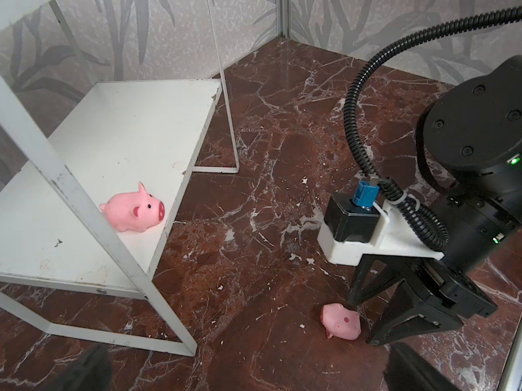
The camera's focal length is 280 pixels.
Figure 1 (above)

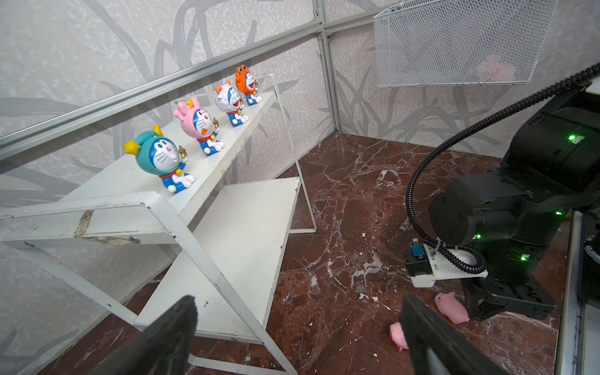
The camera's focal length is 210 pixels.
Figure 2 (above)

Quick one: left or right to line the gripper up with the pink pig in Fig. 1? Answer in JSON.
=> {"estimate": "left"}
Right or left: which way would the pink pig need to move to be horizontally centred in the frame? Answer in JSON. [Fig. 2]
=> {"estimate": "left"}
